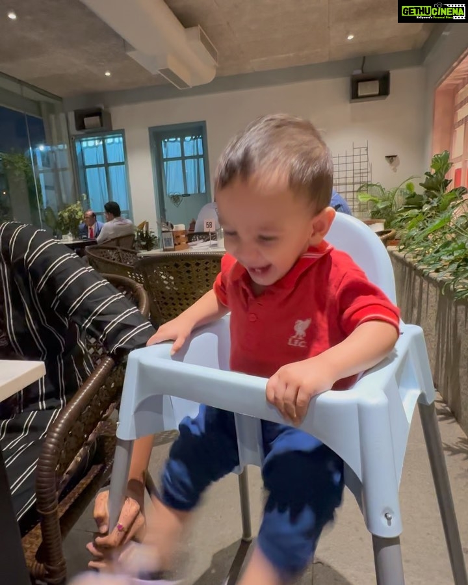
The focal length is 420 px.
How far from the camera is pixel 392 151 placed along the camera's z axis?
6105mm

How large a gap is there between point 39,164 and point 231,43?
3.61 meters

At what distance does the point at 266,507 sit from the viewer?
0.63m

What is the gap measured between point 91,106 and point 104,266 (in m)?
5.93

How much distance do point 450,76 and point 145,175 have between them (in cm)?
451

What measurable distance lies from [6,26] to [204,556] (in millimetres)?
5350

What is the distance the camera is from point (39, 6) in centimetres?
406

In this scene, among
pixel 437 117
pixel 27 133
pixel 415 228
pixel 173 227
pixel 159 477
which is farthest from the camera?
pixel 27 133

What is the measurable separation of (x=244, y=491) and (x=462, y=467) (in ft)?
3.16

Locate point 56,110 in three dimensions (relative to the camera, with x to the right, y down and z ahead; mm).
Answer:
(-2968, -3055, 6980)

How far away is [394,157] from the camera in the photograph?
612cm

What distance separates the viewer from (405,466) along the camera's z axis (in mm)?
1622

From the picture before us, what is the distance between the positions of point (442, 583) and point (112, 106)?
735 centimetres

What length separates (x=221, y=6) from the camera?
14.1ft

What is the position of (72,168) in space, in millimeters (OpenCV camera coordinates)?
(-2801, -2158, 7223)

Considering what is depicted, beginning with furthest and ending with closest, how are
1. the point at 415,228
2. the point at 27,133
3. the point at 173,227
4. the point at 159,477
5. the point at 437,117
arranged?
the point at 27,133 → the point at 437,117 → the point at 173,227 → the point at 415,228 → the point at 159,477

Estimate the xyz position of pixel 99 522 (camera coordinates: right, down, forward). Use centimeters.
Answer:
(-23, 39, 70)

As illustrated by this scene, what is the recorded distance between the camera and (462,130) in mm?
5051

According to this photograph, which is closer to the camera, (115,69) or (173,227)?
(173,227)

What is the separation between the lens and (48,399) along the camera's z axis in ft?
3.19

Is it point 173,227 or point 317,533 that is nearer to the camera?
point 317,533

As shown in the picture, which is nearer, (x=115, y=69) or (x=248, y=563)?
(x=248, y=563)

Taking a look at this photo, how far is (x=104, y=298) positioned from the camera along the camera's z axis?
87 cm
